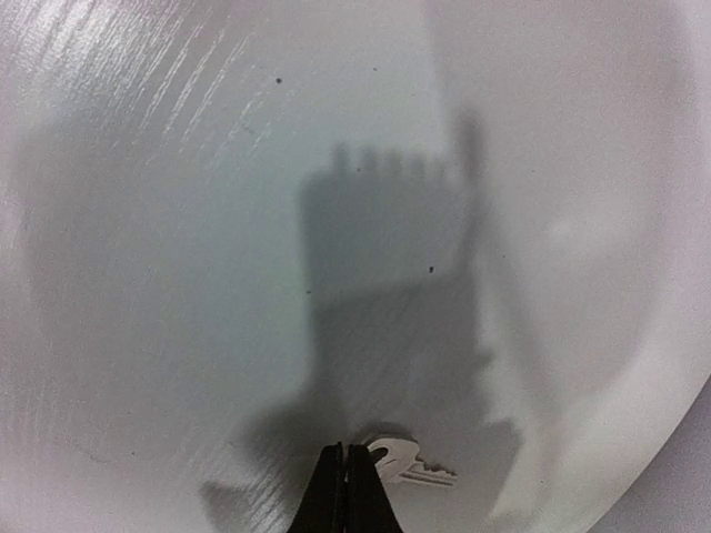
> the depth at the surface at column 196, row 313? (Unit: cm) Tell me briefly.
The depth is 7.2 cm.
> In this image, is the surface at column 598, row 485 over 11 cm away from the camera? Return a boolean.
true
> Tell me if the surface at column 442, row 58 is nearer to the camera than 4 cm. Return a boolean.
false
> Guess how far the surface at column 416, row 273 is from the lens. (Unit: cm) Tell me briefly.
Close to 8.4 cm.
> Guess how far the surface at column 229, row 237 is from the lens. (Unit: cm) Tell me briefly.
Estimated at 6.9 cm.
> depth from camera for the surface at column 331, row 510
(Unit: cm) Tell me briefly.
Looks like 6.4 cm.
